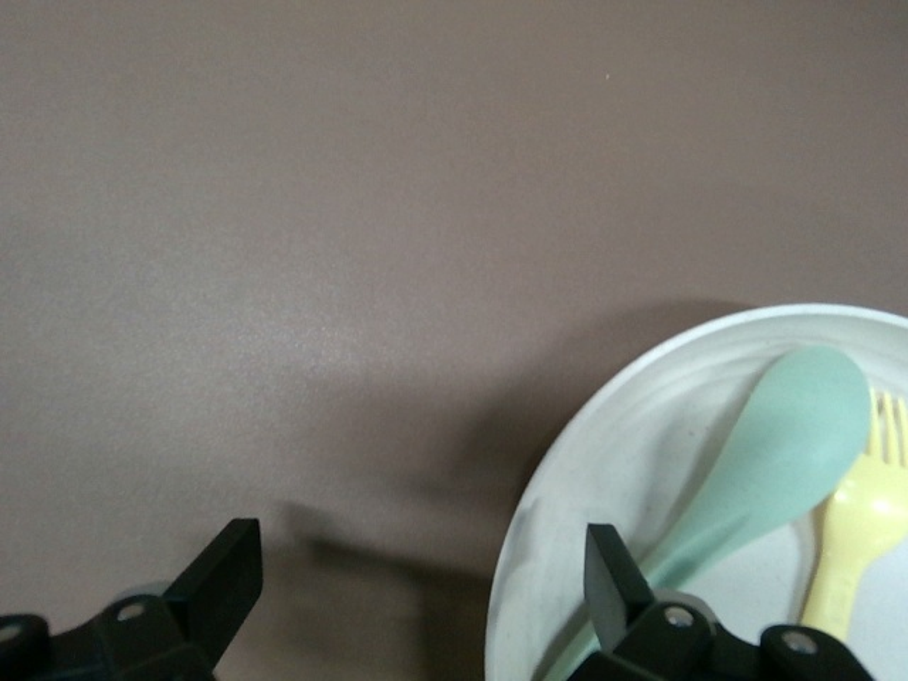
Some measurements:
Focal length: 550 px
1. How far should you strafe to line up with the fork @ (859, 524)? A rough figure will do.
Right 137 millimetres
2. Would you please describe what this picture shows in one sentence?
A white plate holding a pale green spoon and a yellow fork sits on a plain brownish-grey surface, with the black fingers of a gripper at the bottom edge.
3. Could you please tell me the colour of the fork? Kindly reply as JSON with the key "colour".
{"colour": "yellow"}
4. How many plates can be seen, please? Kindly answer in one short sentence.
There is one plate.
